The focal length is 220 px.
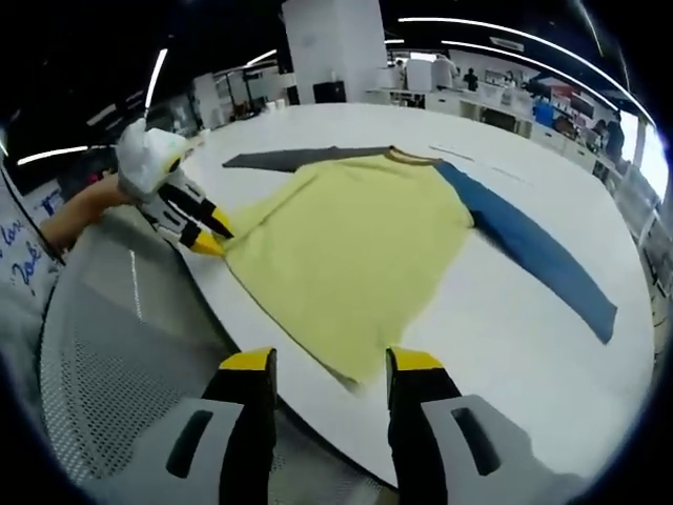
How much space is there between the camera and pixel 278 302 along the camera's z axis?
0.216 meters

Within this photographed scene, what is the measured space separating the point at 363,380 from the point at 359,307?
0.225ft

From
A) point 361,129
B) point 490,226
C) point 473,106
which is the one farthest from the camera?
point 473,106

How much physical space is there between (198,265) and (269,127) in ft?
2.791

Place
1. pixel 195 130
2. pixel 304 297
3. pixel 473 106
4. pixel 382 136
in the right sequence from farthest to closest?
pixel 195 130 → pixel 473 106 → pixel 382 136 → pixel 304 297

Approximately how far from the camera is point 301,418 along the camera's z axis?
14.6 cm

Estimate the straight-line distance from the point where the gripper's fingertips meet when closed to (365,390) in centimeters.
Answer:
5.8

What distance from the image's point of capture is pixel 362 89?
7.831ft

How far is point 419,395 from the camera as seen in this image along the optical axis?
0.209 ft

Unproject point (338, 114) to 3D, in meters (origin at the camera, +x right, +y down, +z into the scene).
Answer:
(0.026, -0.639, 0.884)

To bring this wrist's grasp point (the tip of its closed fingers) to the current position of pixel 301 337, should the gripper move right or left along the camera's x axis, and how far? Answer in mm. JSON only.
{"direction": "left", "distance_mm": 39}

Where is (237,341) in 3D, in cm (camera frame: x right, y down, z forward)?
(-9.3, 8.7, 19.2)

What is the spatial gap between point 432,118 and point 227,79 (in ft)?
21.813

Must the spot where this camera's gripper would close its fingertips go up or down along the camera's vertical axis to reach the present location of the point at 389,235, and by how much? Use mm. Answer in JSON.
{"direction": "up", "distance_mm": 77}

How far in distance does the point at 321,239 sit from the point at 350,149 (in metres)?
0.326

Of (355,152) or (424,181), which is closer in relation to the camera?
(424,181)

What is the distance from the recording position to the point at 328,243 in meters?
0.267

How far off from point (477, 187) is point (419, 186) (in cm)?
11.6

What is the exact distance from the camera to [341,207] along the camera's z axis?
0.318m

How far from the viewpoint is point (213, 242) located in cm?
25.8

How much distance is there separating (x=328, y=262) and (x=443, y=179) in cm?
26.9

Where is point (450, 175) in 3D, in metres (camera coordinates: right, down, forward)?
(0.221, -0.146, 0.357)

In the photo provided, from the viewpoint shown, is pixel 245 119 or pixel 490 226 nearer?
pixel 490 226

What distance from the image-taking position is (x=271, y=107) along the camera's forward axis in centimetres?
136.8

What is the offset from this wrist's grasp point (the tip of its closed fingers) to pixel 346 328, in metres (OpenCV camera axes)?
(0.001, 0.011, 0.059)

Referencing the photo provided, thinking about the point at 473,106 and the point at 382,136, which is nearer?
the point at 382,136

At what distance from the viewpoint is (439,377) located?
0.240ft
